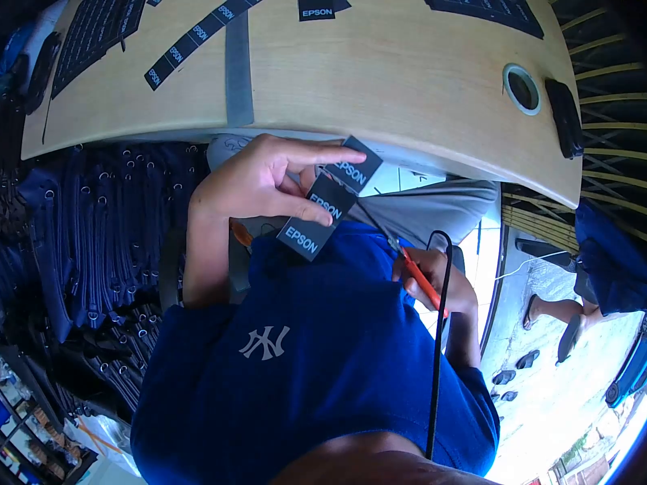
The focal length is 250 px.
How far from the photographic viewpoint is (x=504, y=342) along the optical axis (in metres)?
1.146

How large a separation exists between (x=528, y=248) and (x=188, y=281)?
146.8 centimetres

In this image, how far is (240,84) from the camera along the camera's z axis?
8.22 inches

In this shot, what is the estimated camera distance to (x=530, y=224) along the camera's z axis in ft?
2.387

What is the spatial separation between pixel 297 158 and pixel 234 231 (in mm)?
399

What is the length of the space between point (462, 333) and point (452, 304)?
0.273ft

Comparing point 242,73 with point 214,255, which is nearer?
point 242,73

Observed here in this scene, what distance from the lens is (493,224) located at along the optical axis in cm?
95.9

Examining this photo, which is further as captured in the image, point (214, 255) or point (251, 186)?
point (214, 255)

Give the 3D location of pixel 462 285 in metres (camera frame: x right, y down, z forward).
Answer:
(0.173, 0.052, 0.270)

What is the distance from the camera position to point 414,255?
11.42 inches

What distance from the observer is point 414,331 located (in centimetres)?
24.7

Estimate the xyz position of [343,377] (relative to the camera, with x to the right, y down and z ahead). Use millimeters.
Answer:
(17, 109, 179)

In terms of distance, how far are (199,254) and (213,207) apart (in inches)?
2.82

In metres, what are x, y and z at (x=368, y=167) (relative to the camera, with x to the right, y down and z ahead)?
(0.041, -0.068, 0.215)

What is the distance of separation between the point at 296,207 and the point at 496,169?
0.223 metres

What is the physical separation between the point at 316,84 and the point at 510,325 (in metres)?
1.576

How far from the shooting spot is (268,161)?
0.612 feet

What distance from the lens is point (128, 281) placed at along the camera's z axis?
0.494 meters

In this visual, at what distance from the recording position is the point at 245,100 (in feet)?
0.703
